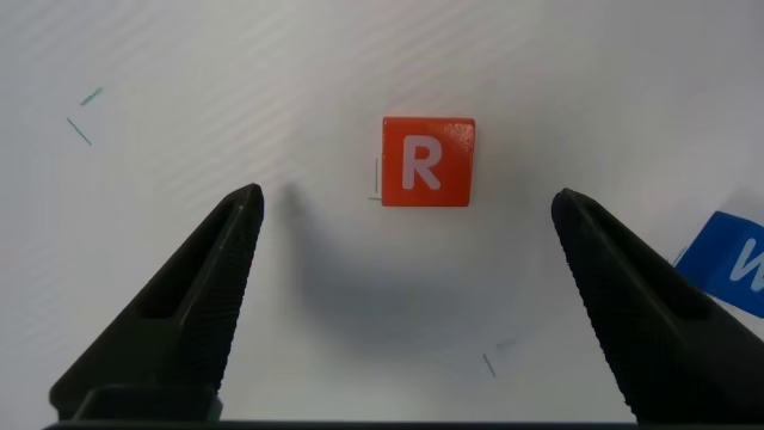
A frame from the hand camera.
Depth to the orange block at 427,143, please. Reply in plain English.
The distance from the camera to the orange block at 427,143 is 126 mm.
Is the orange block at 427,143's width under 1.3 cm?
no
